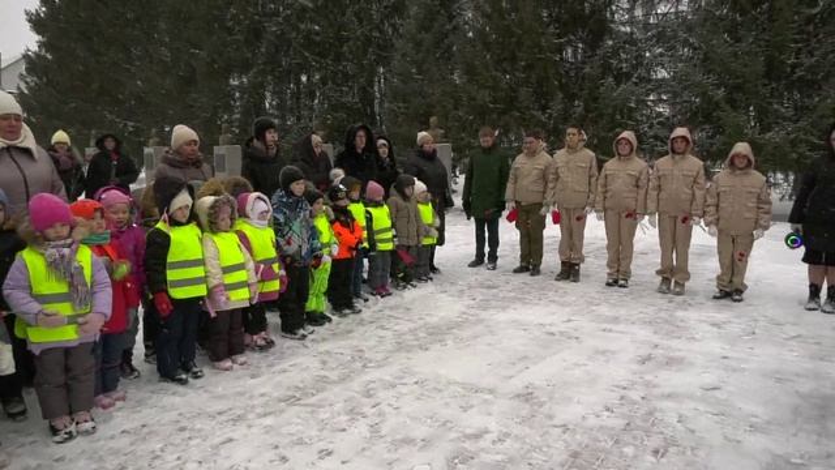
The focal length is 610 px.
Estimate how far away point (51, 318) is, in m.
3.789
